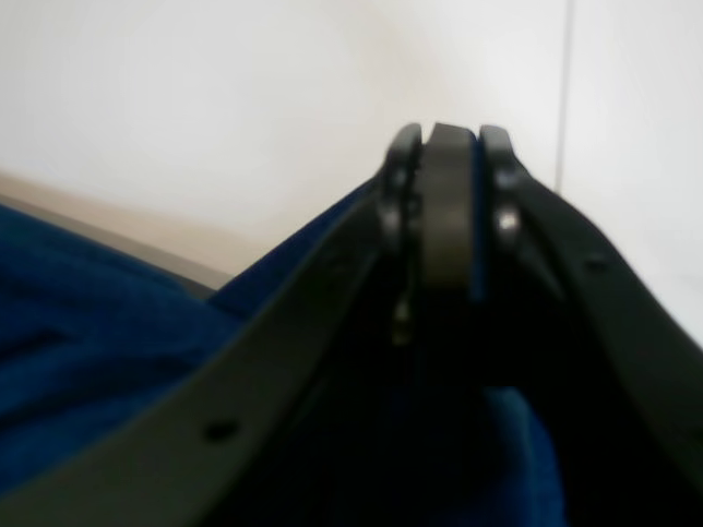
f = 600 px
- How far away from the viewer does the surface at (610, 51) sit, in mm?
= 228
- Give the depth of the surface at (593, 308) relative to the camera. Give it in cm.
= 7.0
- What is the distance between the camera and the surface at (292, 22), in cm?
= 25.4
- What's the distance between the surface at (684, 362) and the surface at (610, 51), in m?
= 0.206
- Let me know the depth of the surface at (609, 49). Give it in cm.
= 22.8
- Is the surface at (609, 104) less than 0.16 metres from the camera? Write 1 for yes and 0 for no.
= 0
